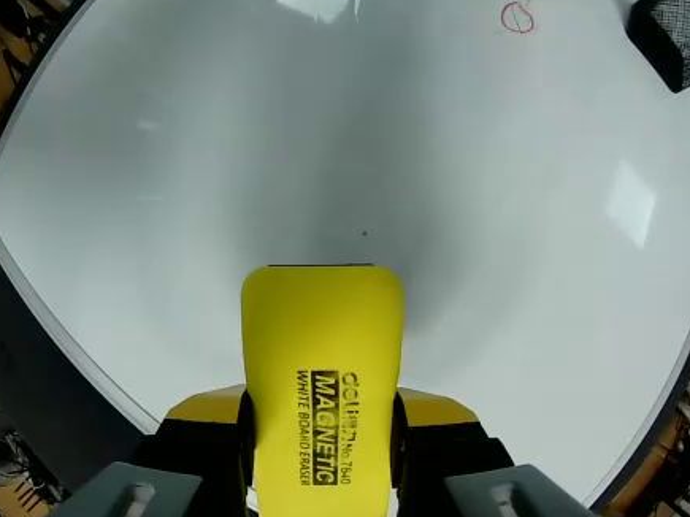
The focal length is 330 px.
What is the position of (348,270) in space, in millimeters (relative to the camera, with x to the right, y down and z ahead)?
(1, 3, 95)

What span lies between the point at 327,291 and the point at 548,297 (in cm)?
13.2

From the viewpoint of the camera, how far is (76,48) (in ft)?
0.521

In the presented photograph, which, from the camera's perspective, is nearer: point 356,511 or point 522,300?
point 356,511

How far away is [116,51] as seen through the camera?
0.158 m

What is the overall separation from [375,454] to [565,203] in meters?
0.158

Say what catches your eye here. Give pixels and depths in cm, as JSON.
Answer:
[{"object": "eraser", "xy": [322, 400], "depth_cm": 9.0}]

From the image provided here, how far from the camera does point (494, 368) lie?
158 millimetres

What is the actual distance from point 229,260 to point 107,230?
3.30 inches

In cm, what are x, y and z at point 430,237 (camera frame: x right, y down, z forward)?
(4.1, -1.0, 15.7)

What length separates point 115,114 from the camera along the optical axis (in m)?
0.159

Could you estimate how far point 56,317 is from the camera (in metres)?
0.162

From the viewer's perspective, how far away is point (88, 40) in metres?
0.159

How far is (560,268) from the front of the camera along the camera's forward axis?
15.6 centimetres

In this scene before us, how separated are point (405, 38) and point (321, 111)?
0.067m

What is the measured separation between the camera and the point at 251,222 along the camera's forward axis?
0.159 m

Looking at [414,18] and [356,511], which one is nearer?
[356,511]
